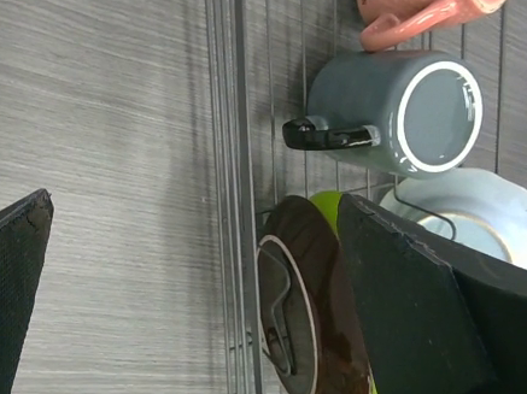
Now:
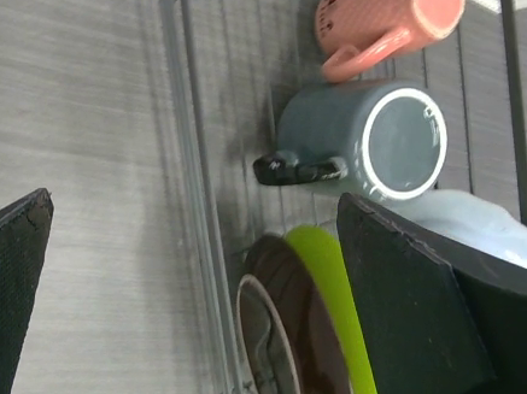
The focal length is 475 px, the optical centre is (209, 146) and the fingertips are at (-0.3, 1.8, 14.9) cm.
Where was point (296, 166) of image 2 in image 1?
[326, 132]
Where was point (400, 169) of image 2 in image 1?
[433, 141]
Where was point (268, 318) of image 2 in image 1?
[288, 277]
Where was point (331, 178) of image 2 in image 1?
[362, 146]
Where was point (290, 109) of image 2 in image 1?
[323, 74]
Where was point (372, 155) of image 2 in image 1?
[406, 126]
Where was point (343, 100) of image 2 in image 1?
[380, 69]
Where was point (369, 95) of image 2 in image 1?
[409, 66]
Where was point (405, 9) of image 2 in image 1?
out of view
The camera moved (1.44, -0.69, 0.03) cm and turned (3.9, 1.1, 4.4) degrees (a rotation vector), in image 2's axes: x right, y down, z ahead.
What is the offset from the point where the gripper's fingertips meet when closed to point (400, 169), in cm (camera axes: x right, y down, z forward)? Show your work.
Same point in image 1: (433, 141)
Lens distortion: small
Without the rotation = (433, 141) rotated by (-3.9, -1.1, -4.4) degrees = (422, 157)
Disparity in x = 422 - 400 = 22 px
Pixels from centre = 422 - 209 = 213 px
Depth = (focal length · move right - pixels from centre · move ahead) / disparity = (475 · 1.44 - 213 · 0.03) / 22 = (684 - 6.39) / 22 = 677.61 / 22 = 30.8 cm
Right of the camera = (x - centre x) · depth / focal length = (400 - 209) · 30.8 / 475 = 12.4 cm
Down from the camera = (y - centre y) · depth / focal length = (169 - 146) · 30.8 / 475 = 1.5 cm
From the fingertips = (right, down, depth) - fingertips = (12.4, 1.5, 30.8) - (-0.3, 1.8, 14.9) = (12.7, -0.3, 15.9) cm
If I closed now, would that point be between the fingertips? no
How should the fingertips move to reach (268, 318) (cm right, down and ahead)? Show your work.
Same point in image 1: (288, 277)
Lens distortion: small
Without the rotation = (288, 277) rotated by (-3.9, -1.1, -4.4) degrees = (291, 306)
Disparity in x = 291 - 268 = 23 px
Pixels from centre = 291 - 209 = 82 px
Depth = (focal length · move right - pixels from centre · move ahead) / disparity = (475 · 1.44 - 82 · 0.03) / 23 = (684 - 2.46) / 23 = 681.54 / 23 = 29.6 cm
Right of the camera = (x - centre x) · depth / focal length = (268 - 209) · 29.6 / 475 = 3.7 cm
Down from the camera = (y - centre y) · depth / focal length = (318 - 146) · 29.6 / 475 = 10.7 cm
From the fingertips = (right, down, depth) - fingertips = (3.7, 10.7, 29.6) - (-0.3, 1.8, 14.9) = (4.0, 8.9, 14.7) cm
If I closed now, would that point be between the fingertips? no
